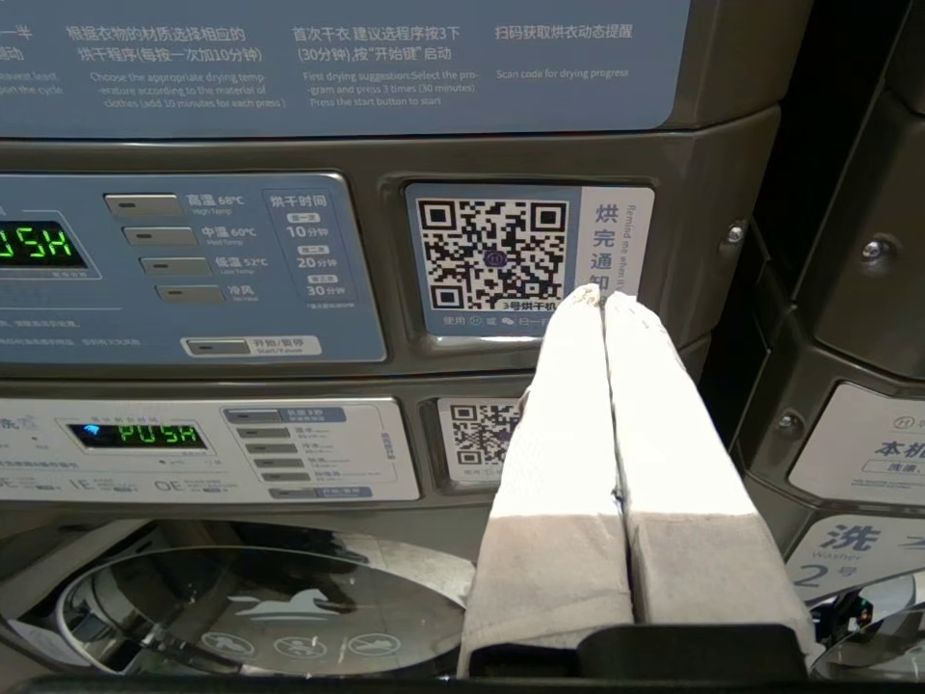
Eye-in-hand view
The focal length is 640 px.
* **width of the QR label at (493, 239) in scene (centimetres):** 6.0
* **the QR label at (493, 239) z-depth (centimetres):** 26.4
